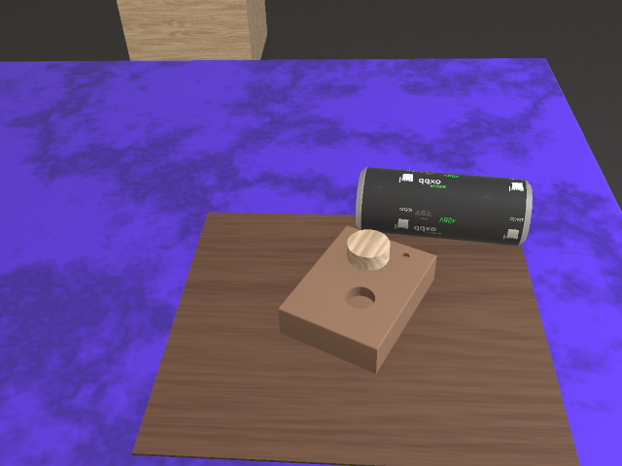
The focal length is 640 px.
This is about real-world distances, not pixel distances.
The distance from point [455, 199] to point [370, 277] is 9.4 cm.
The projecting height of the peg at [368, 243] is 1.3 cm.
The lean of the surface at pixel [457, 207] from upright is 37°.
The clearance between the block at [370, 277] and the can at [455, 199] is 1.1 cm.
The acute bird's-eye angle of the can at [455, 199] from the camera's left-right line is 11°.
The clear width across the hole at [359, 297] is 2.1 cm.
